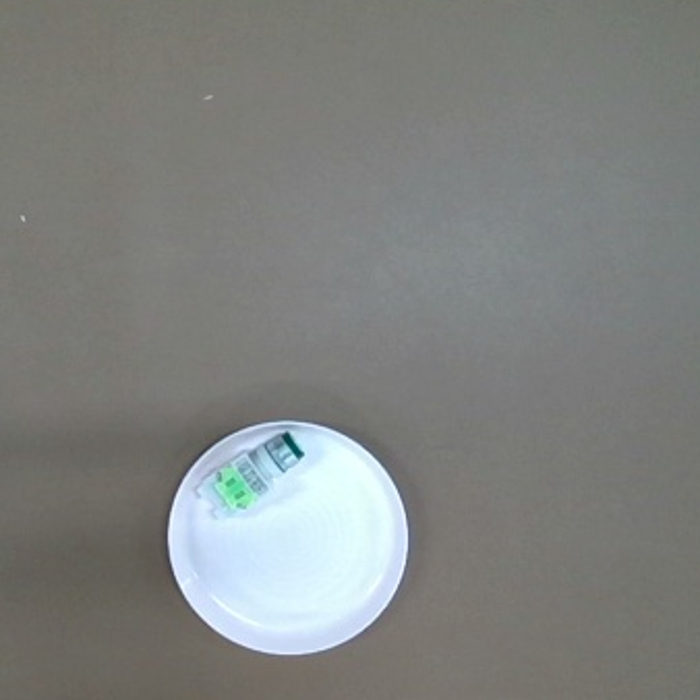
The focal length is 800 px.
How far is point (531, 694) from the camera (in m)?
0.641
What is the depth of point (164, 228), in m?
0.609
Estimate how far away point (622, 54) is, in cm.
57.5
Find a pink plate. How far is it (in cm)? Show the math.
Pixel: (328, 570)
Endpoints: (168, 538), (409, 538)
Apparent span = 409 − 168 = 241 px
Actual span ≈ 18.6 cm
Depth = focal length × actual span / apparent span = 800 × 18.6 / 241 = 61.7 cm
